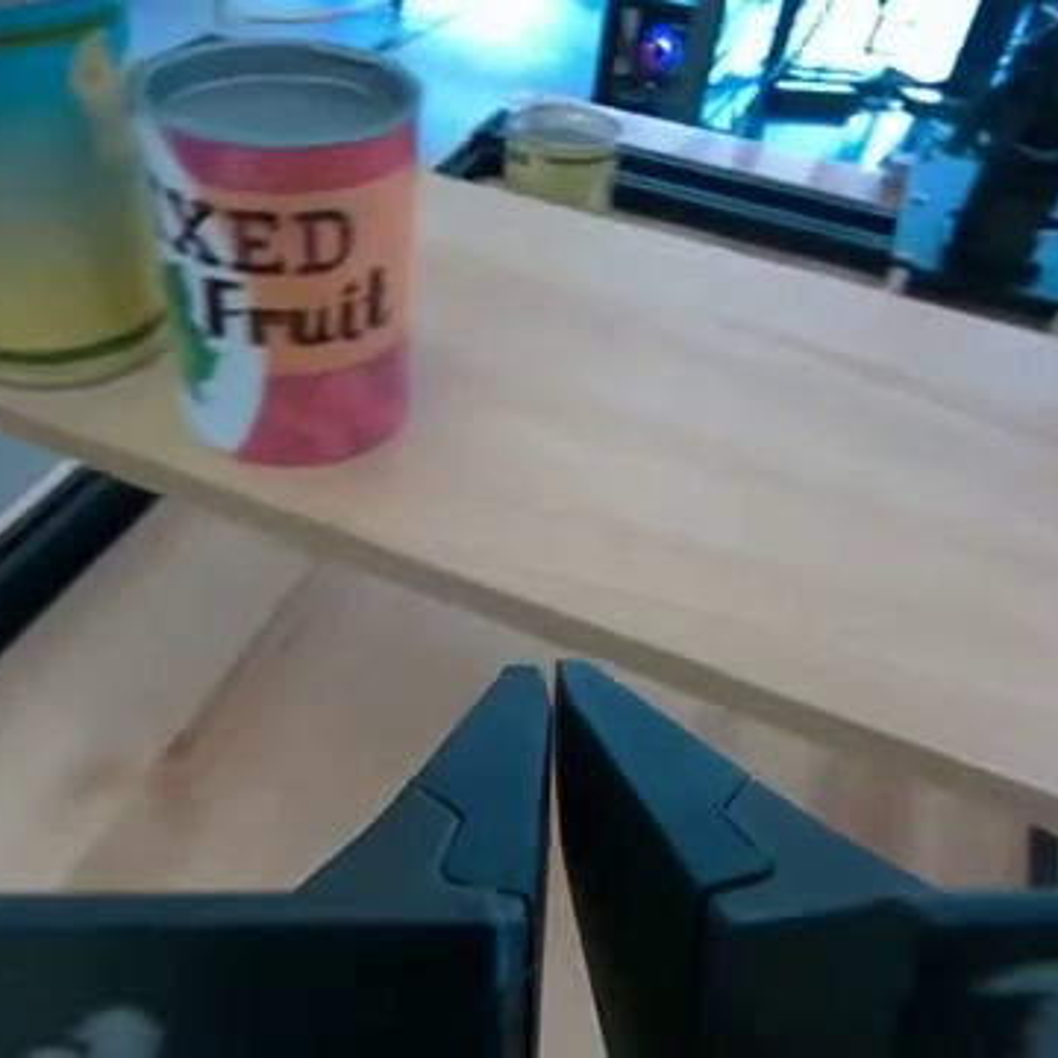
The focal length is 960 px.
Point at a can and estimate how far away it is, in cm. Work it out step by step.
Position in the image: (277, 119)
Edges: (163, 254), (412, 254)
Span in the image = 412 - 163 = 249 px
Real span ≈ 5.8 cm
Depth = focal length × real span / span in the image = 960 × 5.8 / 249 = 22.4 cm
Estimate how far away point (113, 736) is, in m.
0.355
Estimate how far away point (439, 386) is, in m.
0.280
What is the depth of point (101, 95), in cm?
22.4
